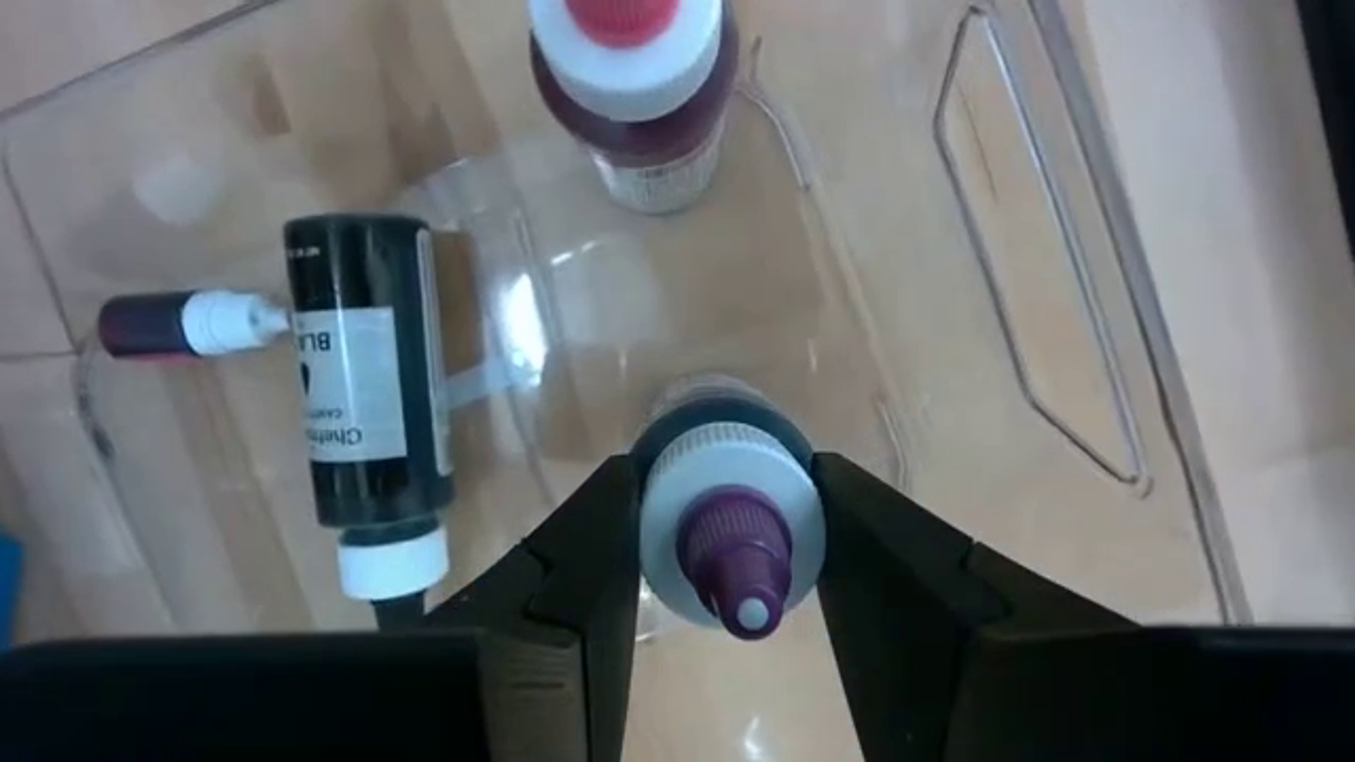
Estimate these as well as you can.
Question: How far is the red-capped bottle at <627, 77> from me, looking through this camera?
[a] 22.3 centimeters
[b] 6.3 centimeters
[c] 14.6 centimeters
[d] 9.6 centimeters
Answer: [d]

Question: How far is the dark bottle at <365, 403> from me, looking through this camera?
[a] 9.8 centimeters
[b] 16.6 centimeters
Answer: [b]

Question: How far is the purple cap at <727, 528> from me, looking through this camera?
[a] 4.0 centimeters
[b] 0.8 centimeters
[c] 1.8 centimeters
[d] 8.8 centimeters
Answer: [d]

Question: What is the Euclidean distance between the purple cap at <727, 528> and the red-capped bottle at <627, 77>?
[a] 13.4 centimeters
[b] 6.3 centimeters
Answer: [b]

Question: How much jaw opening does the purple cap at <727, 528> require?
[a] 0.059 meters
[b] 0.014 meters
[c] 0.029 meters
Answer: [b]

